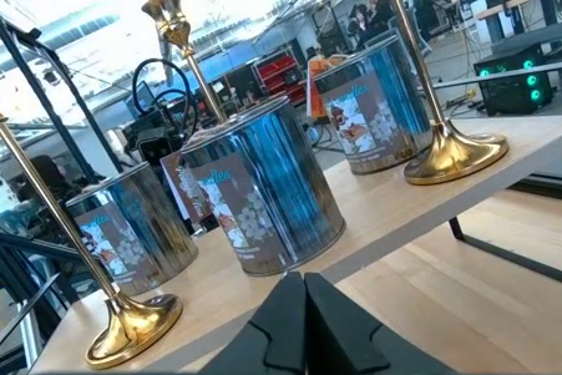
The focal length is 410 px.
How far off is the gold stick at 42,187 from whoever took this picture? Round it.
23 cm.
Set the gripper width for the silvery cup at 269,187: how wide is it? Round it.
6 cm.
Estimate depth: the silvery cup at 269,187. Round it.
22 cm.
